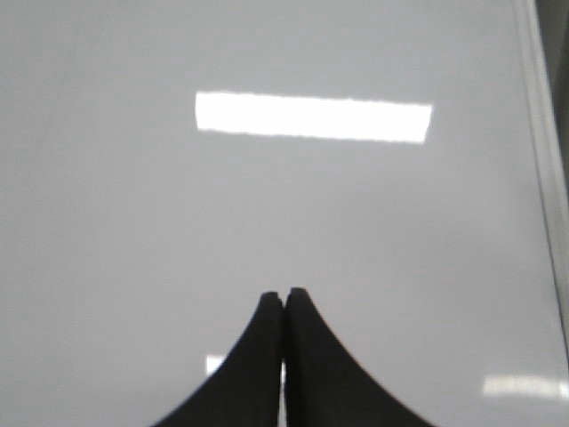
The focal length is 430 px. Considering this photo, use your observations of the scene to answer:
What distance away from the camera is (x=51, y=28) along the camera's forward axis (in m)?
0.35

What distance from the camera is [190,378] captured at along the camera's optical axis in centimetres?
27.5

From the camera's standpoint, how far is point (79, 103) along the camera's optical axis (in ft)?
1.09

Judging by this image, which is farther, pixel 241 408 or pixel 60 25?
pixel 60 25

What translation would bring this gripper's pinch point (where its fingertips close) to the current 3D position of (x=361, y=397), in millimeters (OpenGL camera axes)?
(11, 2, 50)

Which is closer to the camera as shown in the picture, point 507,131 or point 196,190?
point 196,190

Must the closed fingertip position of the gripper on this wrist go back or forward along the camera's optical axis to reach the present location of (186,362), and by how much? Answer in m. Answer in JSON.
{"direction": "forward", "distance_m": 0.161}

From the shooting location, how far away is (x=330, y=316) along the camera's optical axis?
0.30 metres

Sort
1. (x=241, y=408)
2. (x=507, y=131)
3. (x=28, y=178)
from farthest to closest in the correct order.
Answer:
(x=507, y=131) > (x=28, y=178) > (x=241, y=408)

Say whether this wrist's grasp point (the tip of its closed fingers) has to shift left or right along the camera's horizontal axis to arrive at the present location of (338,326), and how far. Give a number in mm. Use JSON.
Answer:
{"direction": "right", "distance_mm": 33}

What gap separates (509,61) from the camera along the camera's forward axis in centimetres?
36.8

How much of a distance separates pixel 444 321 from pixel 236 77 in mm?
240

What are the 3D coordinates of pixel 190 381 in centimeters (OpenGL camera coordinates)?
(-6.1, -11.1, -27.5)

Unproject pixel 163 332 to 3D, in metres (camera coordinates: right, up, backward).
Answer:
(-0.081, -0.083, -0.284)

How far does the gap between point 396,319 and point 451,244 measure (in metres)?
0.07

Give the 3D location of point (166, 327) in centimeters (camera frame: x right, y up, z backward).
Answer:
(-7.9, -8.0, -28.5)

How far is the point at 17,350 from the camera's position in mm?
274

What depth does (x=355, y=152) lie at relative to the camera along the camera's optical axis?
33.4 cm

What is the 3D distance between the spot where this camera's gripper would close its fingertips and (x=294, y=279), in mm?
184

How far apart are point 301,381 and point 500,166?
1.038ft

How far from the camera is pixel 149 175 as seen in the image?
1.045ft

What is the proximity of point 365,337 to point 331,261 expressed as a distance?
0.06 metres

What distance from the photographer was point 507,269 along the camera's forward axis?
0.32 m

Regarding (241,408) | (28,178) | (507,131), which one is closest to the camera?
(241,408)

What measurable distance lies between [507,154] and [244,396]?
1.096 feet

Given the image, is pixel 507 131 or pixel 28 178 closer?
pixel 28 178

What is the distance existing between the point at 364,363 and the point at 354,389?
0.769 ft
